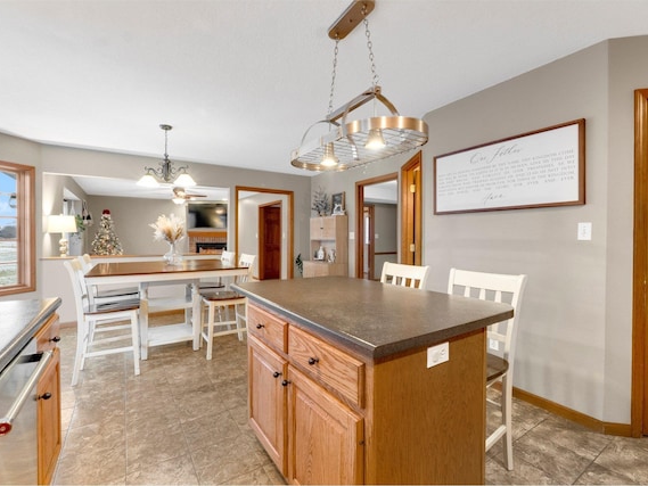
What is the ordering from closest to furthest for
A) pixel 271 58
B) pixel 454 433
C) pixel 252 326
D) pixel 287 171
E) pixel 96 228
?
pixel 454 433 → pixel 252 326 → pixel 271 58 → pixel 287 171 → pixel 96 228

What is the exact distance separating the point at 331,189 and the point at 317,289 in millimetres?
3924

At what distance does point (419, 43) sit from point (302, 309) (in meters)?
1.76

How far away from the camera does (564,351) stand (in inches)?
82.7

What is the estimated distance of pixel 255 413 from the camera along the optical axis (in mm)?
1677

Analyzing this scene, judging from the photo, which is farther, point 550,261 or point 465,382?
point 550,261

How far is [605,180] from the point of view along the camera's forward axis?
1929 mm

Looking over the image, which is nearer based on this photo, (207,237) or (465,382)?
(465,382)

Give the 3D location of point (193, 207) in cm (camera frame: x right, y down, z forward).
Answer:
(-367, -98, 873)

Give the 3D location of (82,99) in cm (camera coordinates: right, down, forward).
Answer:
(-206, -122, 265)

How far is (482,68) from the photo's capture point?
7.35 feet

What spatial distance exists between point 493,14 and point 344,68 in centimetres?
93

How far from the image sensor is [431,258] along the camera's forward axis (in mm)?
3014

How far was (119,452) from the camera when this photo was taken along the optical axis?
171 centimetres

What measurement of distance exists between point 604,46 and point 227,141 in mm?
3480

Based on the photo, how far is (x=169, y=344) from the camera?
3405 mm

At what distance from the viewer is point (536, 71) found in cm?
222

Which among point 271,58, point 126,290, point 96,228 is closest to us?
point 271,58

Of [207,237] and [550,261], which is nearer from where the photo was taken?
[550,261]

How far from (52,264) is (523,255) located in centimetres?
512

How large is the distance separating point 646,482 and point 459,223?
6.03 feet

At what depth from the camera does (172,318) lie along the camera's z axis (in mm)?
4432

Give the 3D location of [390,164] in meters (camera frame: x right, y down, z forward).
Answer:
(0.89, -1.06, 4.28)
